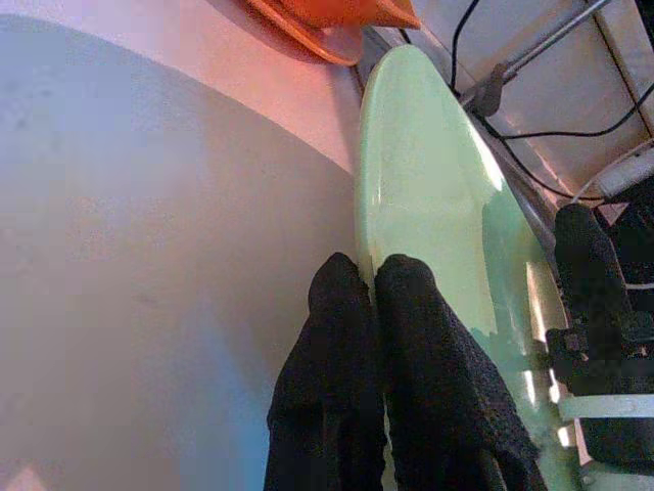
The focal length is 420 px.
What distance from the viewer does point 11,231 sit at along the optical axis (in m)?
0.095

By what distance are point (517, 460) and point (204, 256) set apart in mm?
105

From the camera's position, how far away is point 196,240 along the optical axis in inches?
5.26

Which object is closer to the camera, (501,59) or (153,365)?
(153,365)

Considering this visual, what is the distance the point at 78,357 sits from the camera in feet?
0.305

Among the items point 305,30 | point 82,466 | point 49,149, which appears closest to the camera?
point 82,466

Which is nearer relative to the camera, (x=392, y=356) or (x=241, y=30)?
(x=392, y=356)

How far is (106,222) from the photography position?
0.373 feet

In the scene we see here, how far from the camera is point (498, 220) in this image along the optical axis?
8.40 inches

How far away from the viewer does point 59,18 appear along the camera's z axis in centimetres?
14.0

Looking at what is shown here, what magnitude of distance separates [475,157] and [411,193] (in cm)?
6.7

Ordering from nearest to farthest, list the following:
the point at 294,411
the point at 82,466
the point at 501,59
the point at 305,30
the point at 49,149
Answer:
the point at 294,411
the point at 82,466
the point at 49,149
the point at 305,30
the point at 501,59

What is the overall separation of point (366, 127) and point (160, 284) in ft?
0.240

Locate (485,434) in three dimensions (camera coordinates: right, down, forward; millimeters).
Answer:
(22, 26, 56)

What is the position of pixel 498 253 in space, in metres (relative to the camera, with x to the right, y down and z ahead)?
(0.088, 0.002, 0.211)

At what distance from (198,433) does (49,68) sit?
0.384 feet

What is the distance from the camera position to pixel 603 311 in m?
0.204

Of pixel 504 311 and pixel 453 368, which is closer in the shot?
pixel 453 368

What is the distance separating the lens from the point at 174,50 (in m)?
0.178

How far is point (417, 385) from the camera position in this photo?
6.4 centimetres

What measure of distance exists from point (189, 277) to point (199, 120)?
74mm

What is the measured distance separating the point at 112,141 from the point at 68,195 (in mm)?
28

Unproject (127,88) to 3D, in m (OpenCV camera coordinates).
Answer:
(-0.071, -0.057, 0.146)
